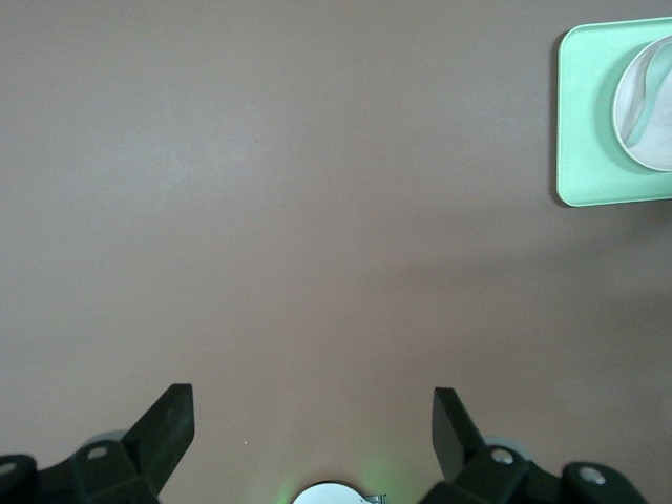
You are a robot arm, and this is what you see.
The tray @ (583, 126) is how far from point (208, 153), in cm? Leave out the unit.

58.0

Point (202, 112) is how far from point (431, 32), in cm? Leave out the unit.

36.2

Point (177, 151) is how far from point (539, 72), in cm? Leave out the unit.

56.3

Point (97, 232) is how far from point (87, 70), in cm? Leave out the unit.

24.1

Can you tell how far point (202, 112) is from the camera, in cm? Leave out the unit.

61.1

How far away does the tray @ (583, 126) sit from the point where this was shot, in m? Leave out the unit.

0.624

